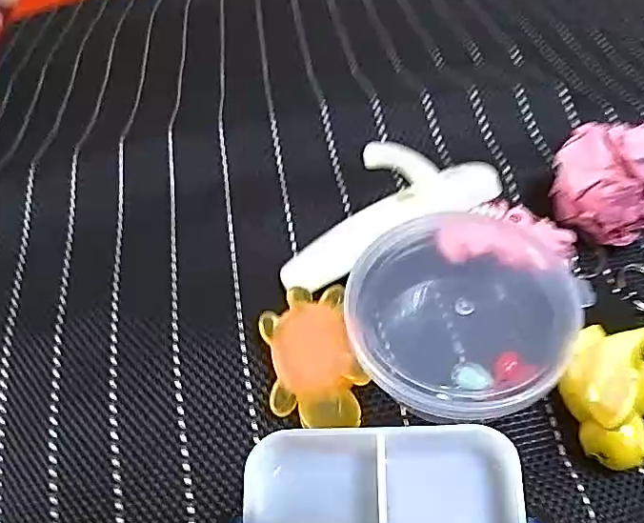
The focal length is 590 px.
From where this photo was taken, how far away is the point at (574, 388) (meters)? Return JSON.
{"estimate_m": 0.134}
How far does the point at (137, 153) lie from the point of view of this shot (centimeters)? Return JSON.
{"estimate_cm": 22.4}
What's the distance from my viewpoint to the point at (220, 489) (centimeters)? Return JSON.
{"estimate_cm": 14.1}
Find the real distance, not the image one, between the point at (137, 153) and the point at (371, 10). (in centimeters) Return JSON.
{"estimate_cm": 16.1}
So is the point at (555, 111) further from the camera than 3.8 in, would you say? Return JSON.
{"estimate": true}
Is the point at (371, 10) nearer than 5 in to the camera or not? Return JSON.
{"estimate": false}
